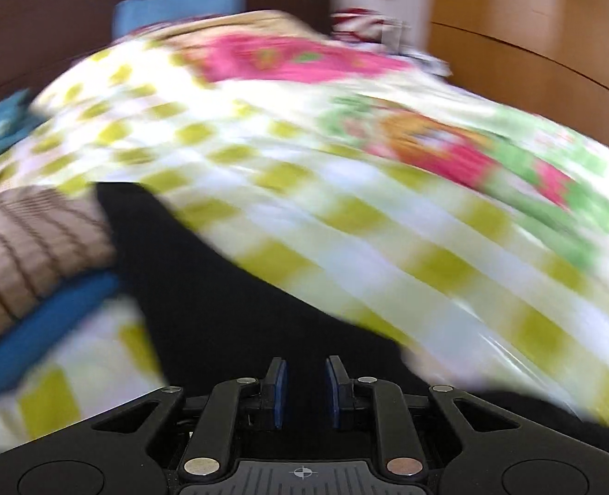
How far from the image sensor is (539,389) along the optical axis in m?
0.209

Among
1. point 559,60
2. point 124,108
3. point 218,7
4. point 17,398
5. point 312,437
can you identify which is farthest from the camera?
point 559,60

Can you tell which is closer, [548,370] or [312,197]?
[548,370]

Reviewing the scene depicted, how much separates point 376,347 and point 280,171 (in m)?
0.269

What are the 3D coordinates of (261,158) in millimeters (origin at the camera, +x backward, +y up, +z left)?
(-456, 121, 58)

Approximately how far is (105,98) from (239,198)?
0.473m

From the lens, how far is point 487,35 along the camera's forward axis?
1.543m

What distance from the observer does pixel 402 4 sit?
1.617 metres

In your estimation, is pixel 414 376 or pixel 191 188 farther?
pixel 191 188

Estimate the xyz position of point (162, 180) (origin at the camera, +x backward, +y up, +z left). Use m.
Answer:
(-0.416, 0.089, 0.183)

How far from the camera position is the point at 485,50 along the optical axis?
1.598 metres

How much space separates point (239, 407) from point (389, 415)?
0.037 m

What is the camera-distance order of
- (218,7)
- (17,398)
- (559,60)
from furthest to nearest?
(559,60)
(218,7)
(17,398)

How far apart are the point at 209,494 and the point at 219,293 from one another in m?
0.214

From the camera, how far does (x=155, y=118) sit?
1.813 ft

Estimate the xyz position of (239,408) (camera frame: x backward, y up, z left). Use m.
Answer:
(-0.078, -0.040, 0.016)

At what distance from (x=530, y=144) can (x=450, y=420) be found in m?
0.760

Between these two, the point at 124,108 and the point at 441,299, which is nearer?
the point at 441,299

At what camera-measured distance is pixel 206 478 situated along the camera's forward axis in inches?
1.93

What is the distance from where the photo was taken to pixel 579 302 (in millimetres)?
266

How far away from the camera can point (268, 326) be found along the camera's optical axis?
0.236 m

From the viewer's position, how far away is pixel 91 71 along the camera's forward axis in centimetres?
64.1

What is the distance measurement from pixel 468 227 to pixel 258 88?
44.9cm
